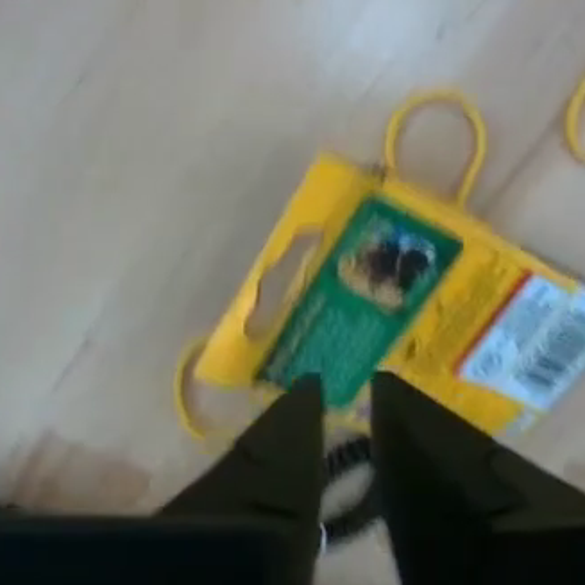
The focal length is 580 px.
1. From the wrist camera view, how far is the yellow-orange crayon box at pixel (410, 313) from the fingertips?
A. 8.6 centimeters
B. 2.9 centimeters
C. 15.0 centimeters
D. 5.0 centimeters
D
